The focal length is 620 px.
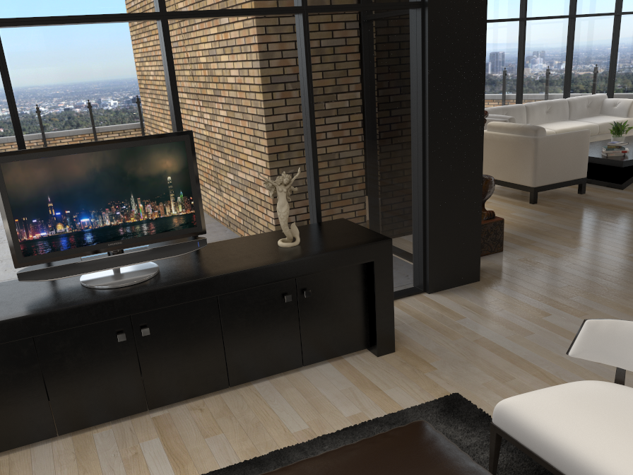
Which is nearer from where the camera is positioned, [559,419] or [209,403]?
[559,419]

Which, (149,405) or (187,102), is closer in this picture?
(149,405)

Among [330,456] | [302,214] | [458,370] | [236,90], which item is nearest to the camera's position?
[330,456]

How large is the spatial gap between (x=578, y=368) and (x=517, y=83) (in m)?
7.18

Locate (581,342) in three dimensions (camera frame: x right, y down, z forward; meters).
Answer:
(1.11, 0.44, 2.57)

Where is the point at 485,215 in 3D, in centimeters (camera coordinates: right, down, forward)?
(148, -19, 550)

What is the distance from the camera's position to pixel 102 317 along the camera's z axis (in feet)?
9.91

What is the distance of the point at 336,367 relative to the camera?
3721 mm

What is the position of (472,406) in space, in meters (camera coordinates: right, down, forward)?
(0.82, 0.88, 3.19)

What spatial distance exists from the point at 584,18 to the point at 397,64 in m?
7.18

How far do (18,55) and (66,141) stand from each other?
1.58 ft

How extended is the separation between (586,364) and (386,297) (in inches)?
47.7

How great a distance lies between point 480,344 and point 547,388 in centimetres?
136

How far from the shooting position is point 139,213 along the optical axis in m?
3.29

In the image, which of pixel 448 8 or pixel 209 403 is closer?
pixel 209 403

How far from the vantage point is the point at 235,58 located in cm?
383

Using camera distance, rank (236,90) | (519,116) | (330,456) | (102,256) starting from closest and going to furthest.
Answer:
(330,456) → (102,256) → (236,90) → (519,116)

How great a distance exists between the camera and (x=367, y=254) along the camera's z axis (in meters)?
3.60

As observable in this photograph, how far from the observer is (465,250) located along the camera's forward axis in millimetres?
4805

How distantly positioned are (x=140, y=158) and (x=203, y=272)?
66 centimetres

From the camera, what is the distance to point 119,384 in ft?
10.6

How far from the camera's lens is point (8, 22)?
3243mm

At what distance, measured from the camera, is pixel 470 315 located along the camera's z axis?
4316mm
